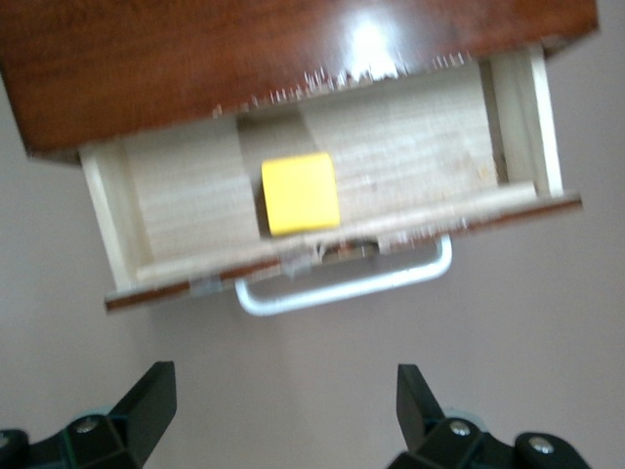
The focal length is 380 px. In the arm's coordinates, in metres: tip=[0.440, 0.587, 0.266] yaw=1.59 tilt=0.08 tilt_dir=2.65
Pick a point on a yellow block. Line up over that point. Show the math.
Yellow block: pixel (298, 183)
Where the gripper would land: (293, 304)
Offset right in the image ≈ 0.005 m
Offset up in the image ≈ 0.092 m
Image right, in the arm's axes = (cos(yaw), sin(yaw)) = (cos(1.59), sin(1.59)) = (-0.019, 1.000)
Image up, in the arm's axes = (-sin(yaw), cos(yaw)) = (-1.000, -0.019)
Move = offset right · image right + offset up · image up = 0.005 · (-0.019, 1.000) + 0.092 · (-1.000, -0.019) = (-0.092, 0.003) m
New position = tip + move = (0.440, 0.587) + (-0.092, 0.003) = (0.348, 0.590) m
Length of the move = √((-0.092)² + 0.003²) = 0.092 m
Lined up to begin with (within 0.02 m)? 0.092 ≥ 0.02, so no
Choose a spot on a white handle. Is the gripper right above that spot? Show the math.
White handle: pixel (259, 307)
Where the gripper would land: (293, 304)
Offset right in the image ≈ -0.027 m
Offset up in the image ≈ 0.000 m
Image right, in the arm's axes = (cos(yaw), sin(yaw)) = (cos(1.59), sin(1.59)) = (-0.019, 1.000)
Image up, in the arm's axes = (-sin(yaw), cos(yaw)) = (-1.000, -0.019)
Move = offset right · image right + offset up · image up = -0.027 · (-0.019, 1.000) + 0.000 · (-1.000, -0.019) = (0.001, -0.027) m
New position = tip + move = (0.440, 0.587) + (0.001, -0.027) = (0.441, 0.560) m
Length of the move = √(0.001² + (-0.027)²) = 0.027 m
Lined up (within 0.02 m)? 0.027 ≥ 0.02, so no
